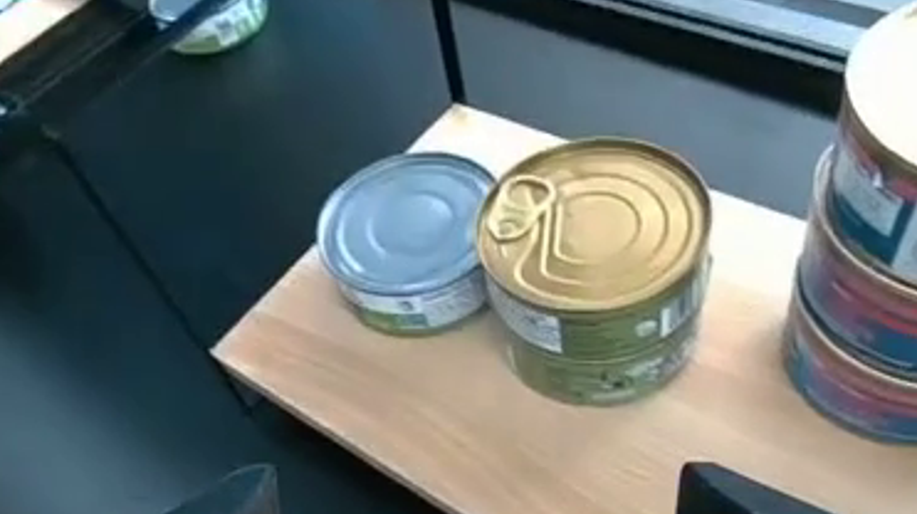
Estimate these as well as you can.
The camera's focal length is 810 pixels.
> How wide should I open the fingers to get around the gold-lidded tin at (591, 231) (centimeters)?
Somewhere near 7.9 cm.
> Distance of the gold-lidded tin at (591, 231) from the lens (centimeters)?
Estimated at 28.8 cm.
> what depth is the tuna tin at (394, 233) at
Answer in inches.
14.0 in.
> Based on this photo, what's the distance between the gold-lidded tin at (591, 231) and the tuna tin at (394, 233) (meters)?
Just about 0.099 m.
